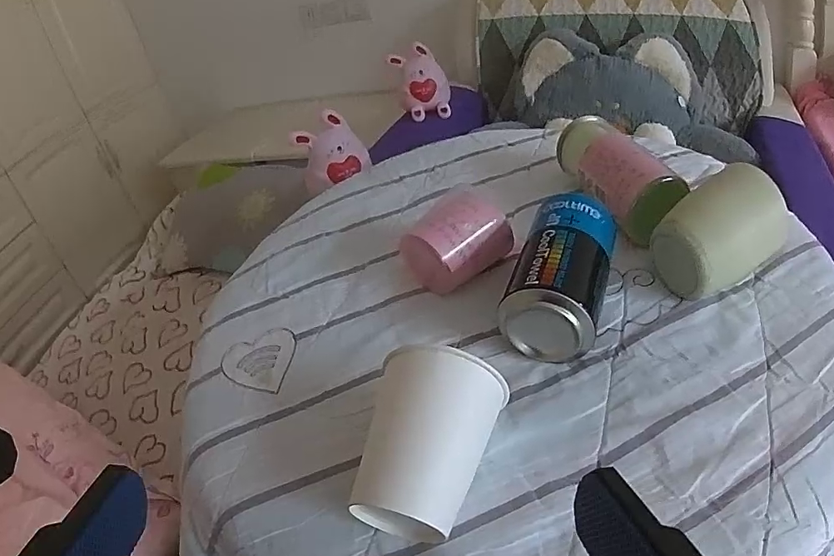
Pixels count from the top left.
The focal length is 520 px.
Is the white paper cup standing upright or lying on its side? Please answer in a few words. Lying on its side
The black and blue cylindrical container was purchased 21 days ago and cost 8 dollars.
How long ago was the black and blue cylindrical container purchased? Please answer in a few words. 21 days ago
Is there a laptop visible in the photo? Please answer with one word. No
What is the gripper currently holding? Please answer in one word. Nothing
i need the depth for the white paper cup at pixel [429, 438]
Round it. 9 in.
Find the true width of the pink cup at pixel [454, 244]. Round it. 3 in.
